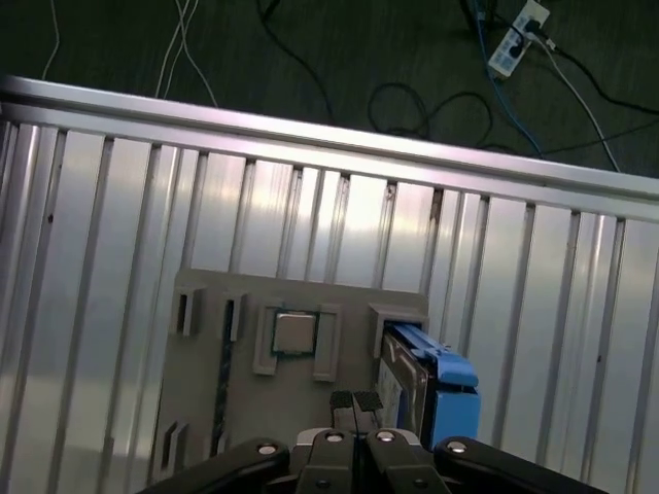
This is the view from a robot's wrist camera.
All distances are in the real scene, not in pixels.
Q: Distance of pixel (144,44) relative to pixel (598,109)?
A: 136.2 centimeters
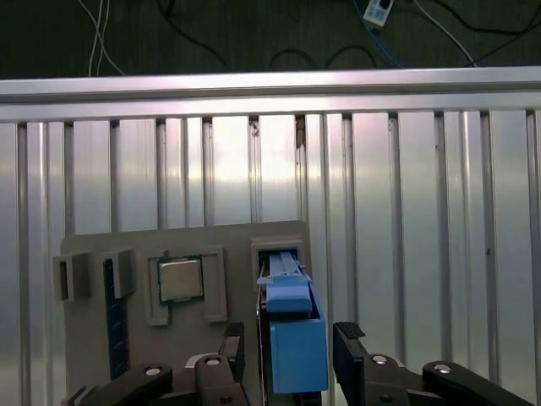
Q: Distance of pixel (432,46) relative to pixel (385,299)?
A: 115.6 centimeters
